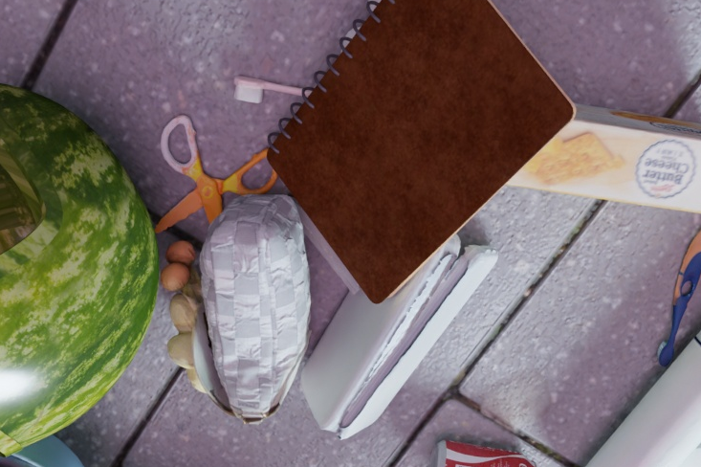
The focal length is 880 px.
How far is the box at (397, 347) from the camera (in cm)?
76.0
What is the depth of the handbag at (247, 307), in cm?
72.0
